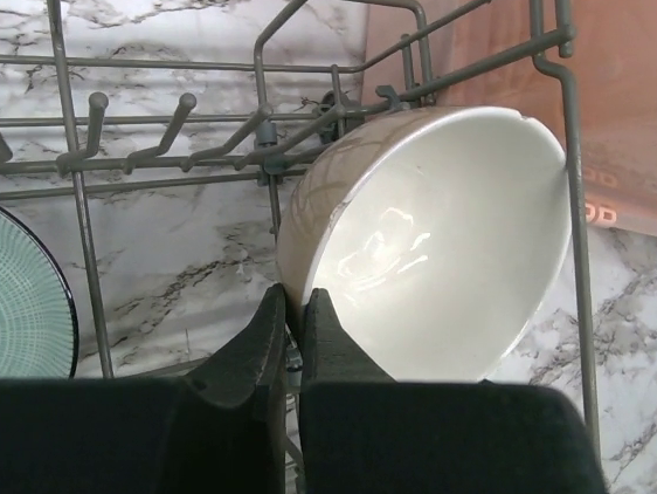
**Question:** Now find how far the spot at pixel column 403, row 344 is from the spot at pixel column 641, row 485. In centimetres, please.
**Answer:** approximately 46.0cm

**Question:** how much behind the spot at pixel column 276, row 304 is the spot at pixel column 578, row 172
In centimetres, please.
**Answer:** approximately 2.7cm

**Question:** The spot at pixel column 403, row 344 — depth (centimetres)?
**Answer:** approximately 19.0cm

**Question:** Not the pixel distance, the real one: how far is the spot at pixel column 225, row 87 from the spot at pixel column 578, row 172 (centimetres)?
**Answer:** approximately 19.2cm

